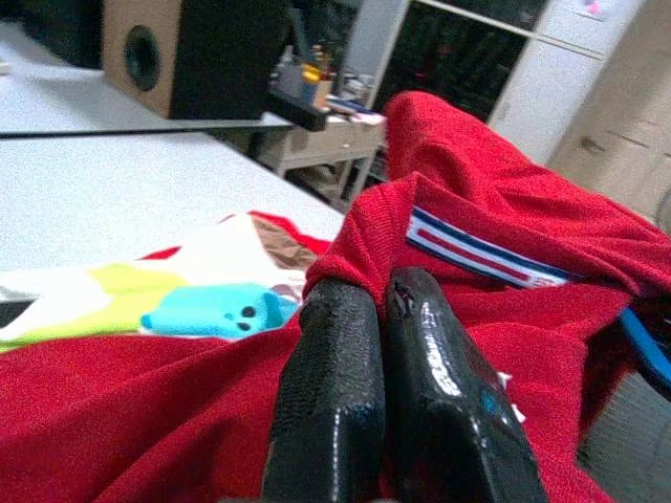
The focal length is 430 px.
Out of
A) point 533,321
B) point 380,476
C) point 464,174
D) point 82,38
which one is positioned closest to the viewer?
point 380,476

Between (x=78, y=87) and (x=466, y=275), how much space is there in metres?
0.926

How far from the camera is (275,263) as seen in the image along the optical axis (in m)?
0.375

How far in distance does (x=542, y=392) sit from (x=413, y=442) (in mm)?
52

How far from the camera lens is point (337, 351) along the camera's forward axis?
0.064 metres

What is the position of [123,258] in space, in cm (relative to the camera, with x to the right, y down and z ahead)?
(-21.2, 0.5, 42.2)

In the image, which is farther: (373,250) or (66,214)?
(66,214)

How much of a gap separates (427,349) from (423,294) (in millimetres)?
13

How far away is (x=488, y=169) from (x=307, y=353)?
15.0cm

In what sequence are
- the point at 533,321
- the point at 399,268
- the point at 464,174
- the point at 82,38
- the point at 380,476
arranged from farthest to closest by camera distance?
the point at 82,38 → the point at 464,174 → the point at 533,321 → the point at 399,268 → the point at 380,476

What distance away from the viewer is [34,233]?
0.417 m

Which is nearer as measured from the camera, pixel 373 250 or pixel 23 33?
pixel 373 250

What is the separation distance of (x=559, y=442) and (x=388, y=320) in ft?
0.156

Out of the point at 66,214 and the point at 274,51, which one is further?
the point at 274,51

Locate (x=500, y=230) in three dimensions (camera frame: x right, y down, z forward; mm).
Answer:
(48, -7, 122)

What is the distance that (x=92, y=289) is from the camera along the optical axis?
28.6cm

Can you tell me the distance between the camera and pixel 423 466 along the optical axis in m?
0.060

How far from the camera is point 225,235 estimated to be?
1.313 feet

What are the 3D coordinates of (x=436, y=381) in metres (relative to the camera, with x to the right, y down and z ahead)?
(0.014, 0.018, 0.060)

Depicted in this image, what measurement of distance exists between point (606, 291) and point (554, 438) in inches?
2.24

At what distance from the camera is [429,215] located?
0.384ft

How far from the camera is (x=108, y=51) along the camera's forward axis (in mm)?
848

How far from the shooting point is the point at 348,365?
62 mm
